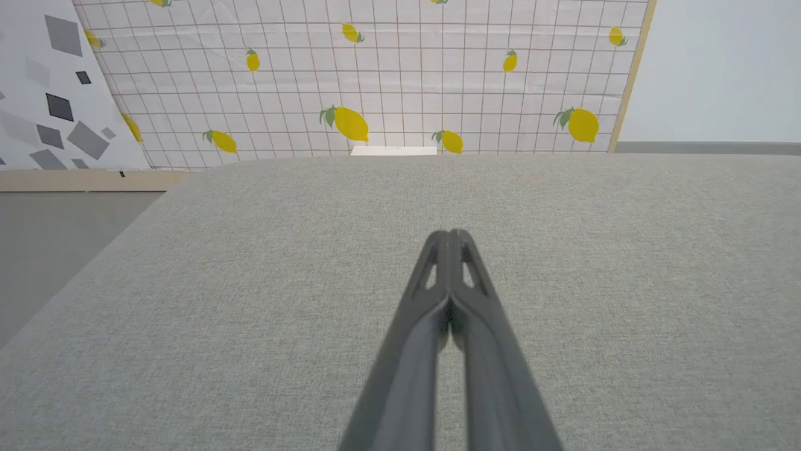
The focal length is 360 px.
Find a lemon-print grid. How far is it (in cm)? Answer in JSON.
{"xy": [417, 78], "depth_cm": 85.9}
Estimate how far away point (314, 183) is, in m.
0.382
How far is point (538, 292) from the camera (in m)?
0.243
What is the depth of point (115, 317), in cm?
24.5
